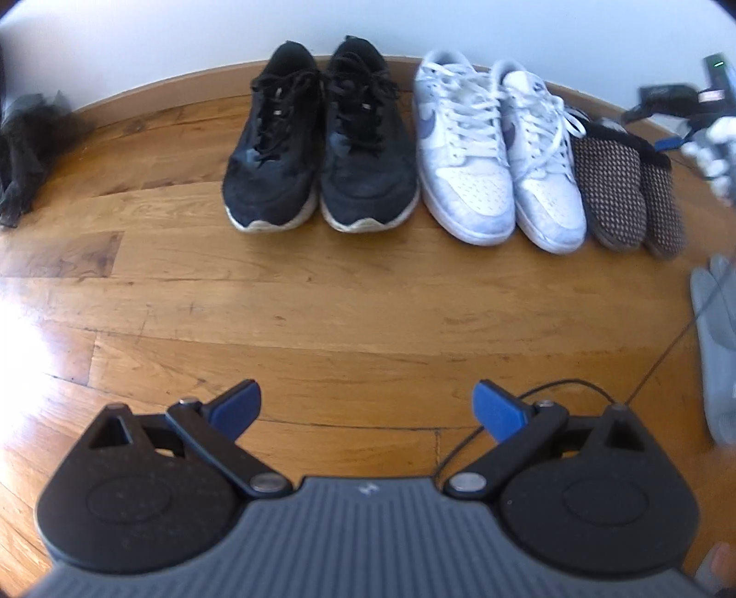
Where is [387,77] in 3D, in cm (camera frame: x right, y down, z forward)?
(1.7, -23.7, 29.8)

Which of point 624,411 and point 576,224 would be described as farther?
point 576,224

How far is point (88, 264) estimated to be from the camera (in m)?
0.321

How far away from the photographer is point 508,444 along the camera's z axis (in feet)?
0.248

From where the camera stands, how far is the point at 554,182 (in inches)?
11.61

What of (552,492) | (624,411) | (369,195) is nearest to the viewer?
(552,492)

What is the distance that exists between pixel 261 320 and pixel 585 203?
0.362 m

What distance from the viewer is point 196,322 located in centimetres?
30.1

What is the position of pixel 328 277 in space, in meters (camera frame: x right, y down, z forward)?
(-0.039, -0.029, 0.318)

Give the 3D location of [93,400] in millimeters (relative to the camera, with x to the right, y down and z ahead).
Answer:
(-295, 98, 270)

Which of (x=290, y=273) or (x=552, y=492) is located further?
(x=290, y=273)

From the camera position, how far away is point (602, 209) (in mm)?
304

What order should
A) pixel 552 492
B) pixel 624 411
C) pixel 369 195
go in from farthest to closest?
pixel 369 195, pixel 624 411, pixel 552 492

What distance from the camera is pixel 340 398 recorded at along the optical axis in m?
0.282

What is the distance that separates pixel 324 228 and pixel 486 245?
0.534ft

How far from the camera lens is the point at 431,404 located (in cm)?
28.1

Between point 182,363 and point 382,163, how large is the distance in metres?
0.264

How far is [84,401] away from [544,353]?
1.565 feet

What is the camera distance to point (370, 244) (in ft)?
1.083

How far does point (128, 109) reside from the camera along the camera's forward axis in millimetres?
393

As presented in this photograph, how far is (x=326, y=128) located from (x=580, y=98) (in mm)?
382

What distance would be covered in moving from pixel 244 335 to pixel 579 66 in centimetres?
54.3
